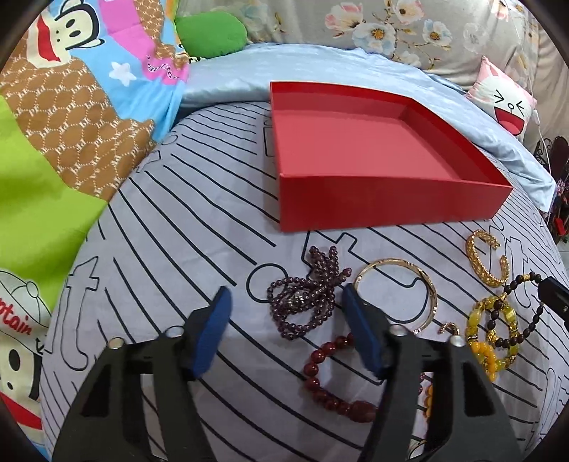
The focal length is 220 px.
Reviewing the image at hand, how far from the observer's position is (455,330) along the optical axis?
0.333ft

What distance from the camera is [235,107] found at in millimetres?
312

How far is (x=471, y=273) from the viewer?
128mm

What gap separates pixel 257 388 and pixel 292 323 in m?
0.04

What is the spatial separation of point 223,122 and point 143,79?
227 millimetres

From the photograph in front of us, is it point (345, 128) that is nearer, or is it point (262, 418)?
point (262, 418)

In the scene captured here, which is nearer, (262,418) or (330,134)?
(262,418)

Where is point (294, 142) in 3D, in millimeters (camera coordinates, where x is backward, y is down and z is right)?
(-232, -100, 11)

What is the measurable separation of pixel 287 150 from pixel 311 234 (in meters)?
0.11

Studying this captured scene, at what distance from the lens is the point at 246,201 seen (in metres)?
0.17

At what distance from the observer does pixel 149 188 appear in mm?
183

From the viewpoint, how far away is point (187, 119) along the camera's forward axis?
0.28m

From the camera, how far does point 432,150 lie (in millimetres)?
246

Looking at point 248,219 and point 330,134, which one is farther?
point 330,134

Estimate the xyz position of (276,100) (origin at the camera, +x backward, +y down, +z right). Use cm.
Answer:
(-28.3, -19.3, -1.2)

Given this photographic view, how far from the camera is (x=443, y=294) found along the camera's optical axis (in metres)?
0.12

